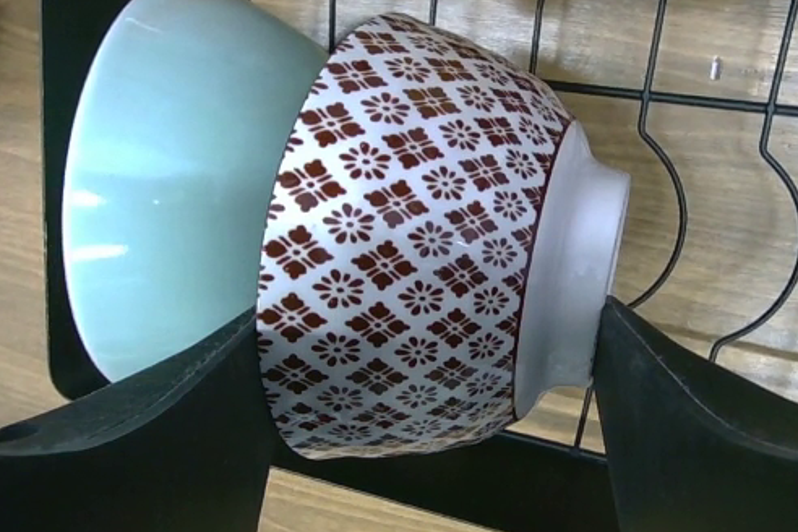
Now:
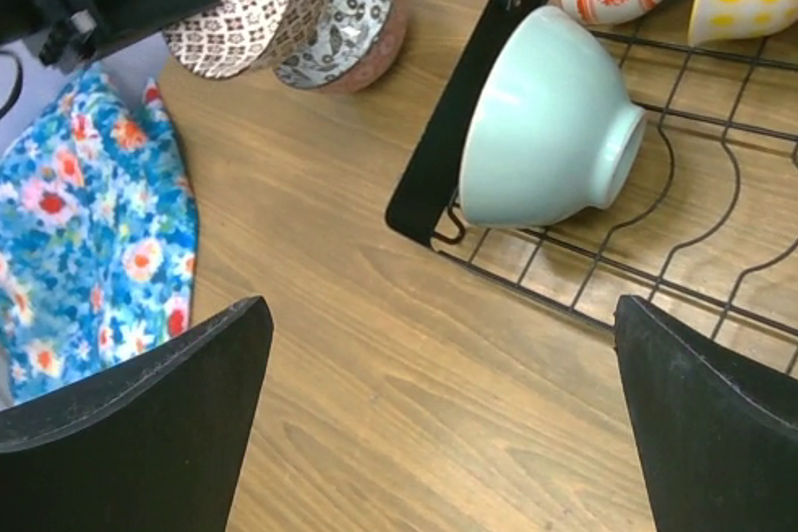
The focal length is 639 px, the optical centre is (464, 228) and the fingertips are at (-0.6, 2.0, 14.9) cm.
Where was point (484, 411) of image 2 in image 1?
[325, 502]
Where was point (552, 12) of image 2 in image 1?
out of view
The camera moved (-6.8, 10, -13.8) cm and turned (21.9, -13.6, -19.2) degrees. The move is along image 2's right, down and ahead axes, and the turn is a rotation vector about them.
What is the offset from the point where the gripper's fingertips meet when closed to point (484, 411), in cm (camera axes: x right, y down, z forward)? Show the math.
Same point in image 1: (325, 502)
Lens distortion: small
With the camera's turn undone = (325, 502) rotated by (-21.9, 13.6, 19.2) degrees = (315, 783)
Parallax in y = 783 - 411 = 372 px
Pixels from centre = 783 - 228 = 555 px
Depth = (focal length * move down - pixels from centre * move ahead) / parallax = (639 * 10 - 555 * (-13.8)) / 372 = (6390 - (-7659)) / 372 = 14049 / 372 = 37.8 cm
Right of the camera = (x - centre x) * depth / focal length = (484 - 464) * 37.8 / 639 = 1.2 cm
Down from the camera = (y - centre y) * depth / focal length = (411 - 228) * 37.8 / 639 = 10.8 cm
Offset = (right, down, depth) - fingertips = (1.2, 10.8, 37.8) - (-0.6, 2.0, 14.9) = (1.8, 8.8, 22.9) cm
Is that point where the fingertips would close? no
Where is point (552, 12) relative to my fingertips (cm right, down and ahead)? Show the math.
Same point in image 1: out of view, so can't triangulate
Depth by eye ≈ 30.6 cm
Right of the camera = (x - centre x) * depth / focal length = (552 - 464) * 30.6 / 639 = 4.2 cm
Down from the camera = (y - centre y) * depth / focal length = (12 - 228) * 30.6 / 639 = -10.3 cm
Offset = (right, down, depth) - fingertips = (4.2, -10.3, 30.6) - (-0.6, 2.0, 14.9) = (4.8, -12.3, 15.7) cm
Is that point where the fingertips would close? no
